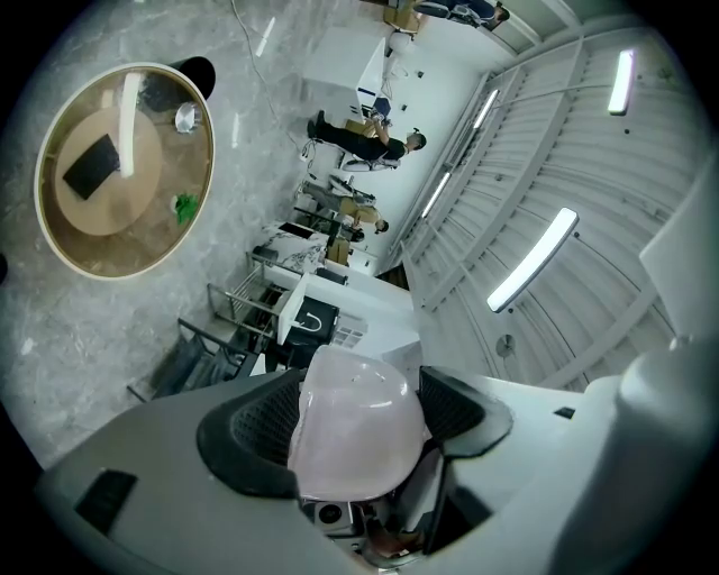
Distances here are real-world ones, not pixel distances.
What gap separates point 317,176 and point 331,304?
9.070 feet

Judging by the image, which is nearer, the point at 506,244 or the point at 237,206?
the point at 237,206

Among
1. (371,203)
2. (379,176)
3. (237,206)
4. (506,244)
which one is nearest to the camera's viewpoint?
(237,206)

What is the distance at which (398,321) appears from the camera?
2.604 m

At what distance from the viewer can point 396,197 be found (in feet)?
15.652

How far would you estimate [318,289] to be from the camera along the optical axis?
226.5 cm

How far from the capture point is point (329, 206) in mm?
2630

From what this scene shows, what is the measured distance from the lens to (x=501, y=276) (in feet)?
5.911

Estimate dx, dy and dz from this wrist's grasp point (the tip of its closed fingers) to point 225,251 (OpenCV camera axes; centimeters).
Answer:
(-130.0, -40.6, 124.6)

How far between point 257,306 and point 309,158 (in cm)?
245.4

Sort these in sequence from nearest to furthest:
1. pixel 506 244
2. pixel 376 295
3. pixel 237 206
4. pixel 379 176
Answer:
pixel 237 206
pixel 506 244
pixel 376 295
pixel 379 176

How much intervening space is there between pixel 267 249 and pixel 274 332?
111.2 centimetres

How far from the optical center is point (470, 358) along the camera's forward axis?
1869 millimetres

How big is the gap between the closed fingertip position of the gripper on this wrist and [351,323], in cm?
380.8

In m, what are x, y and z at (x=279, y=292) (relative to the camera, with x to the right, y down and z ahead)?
(-1.082, 0.063, 2.131)

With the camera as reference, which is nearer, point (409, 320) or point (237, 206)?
point (237, 206)

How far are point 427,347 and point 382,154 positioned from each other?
2853 mm

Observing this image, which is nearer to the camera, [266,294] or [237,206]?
[237,206]

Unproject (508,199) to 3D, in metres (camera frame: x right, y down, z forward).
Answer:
(1.944, -1.170, 1.674)

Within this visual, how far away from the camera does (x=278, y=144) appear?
136.3cm

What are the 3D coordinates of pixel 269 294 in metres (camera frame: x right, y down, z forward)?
(-1.226, 0.093, 2.115)

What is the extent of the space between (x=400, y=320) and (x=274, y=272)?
1.965 m

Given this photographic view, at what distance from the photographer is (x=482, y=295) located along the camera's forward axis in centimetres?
182.0

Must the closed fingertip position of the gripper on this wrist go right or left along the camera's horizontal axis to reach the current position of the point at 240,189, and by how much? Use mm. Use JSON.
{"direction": "left", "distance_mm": 1073}

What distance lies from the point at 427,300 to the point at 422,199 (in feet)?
10.979

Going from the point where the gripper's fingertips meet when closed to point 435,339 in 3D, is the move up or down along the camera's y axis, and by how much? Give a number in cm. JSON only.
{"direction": "down", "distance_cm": 75.0}

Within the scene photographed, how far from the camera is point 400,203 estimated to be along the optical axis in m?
4.885
